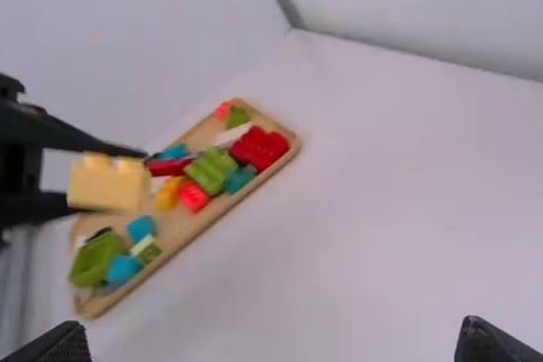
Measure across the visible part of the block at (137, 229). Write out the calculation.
Real size ≈ 3.7 cm
Endpoints: (128, 234), (153, 222)
Apparent size = √((153 - 128)² + (234 - 222)²) = 28 px
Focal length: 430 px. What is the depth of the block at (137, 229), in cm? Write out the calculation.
Distance from the camera = focal length · real size / apparent size = 430 · 3.7 / 28 = 56.8 cm
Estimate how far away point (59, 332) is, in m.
0.085
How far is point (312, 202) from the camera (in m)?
0.495
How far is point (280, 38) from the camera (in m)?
0.908
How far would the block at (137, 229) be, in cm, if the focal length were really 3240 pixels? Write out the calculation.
Distance from the camera = focal length · real size / apparent size = 3240 · 3.7 / 28 = 428.1 cm
